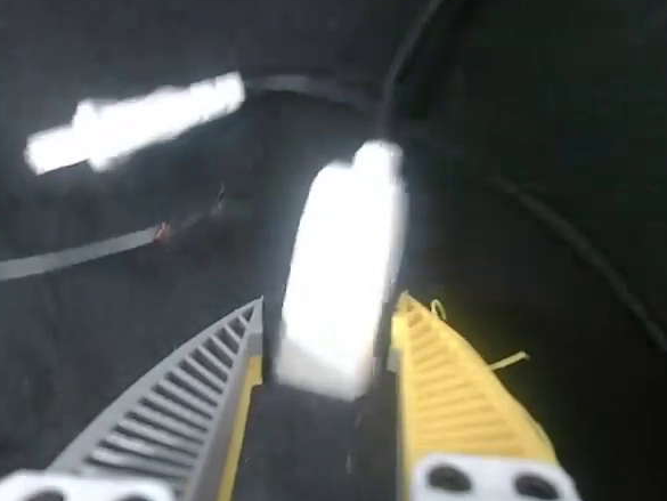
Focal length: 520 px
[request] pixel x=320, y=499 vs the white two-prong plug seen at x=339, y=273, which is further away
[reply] pixel x=320, y=499
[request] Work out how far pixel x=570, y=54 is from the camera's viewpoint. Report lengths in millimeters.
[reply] approx. 125 millimeters
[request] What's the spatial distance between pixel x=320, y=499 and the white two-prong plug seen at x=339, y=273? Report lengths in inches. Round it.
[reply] approx. 3 inches
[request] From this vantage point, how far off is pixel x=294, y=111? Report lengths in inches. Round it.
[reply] approx. 5 inches
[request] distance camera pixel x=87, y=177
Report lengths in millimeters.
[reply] approx. 148 millimeters
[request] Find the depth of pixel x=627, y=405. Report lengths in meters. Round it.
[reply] approx. 0.13 meters
